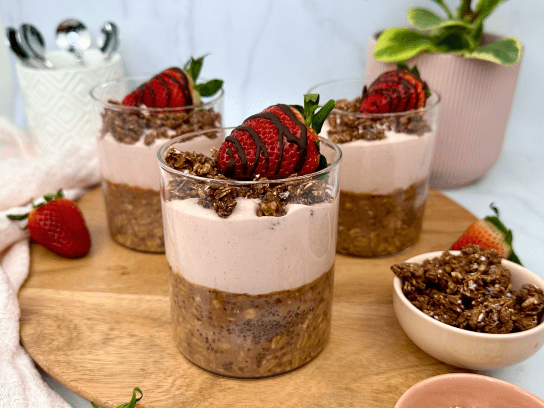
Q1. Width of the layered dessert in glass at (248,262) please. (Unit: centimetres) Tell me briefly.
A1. Approximately 8 cm.

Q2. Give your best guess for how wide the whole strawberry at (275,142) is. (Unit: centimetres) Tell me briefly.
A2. Looks like 3 cm.

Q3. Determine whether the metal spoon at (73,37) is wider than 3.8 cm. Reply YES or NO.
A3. NO.

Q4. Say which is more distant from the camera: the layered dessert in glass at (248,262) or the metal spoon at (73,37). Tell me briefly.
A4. The metal spoon.

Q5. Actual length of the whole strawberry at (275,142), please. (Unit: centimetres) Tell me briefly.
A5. My estimate is 6 cm.

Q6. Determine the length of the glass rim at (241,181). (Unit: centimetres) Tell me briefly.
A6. Around 8 cm, longest side.

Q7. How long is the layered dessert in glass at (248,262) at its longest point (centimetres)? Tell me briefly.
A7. 11 cm end to end.

